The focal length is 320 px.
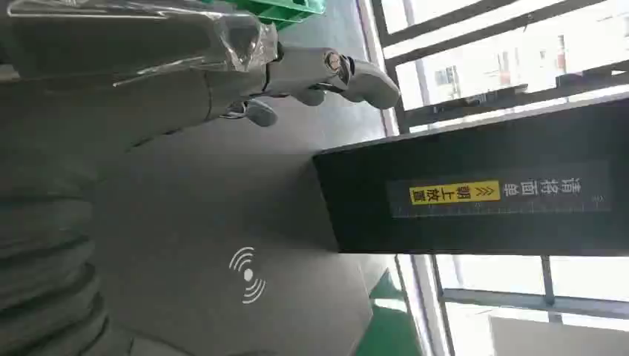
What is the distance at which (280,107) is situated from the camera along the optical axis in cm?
40.6
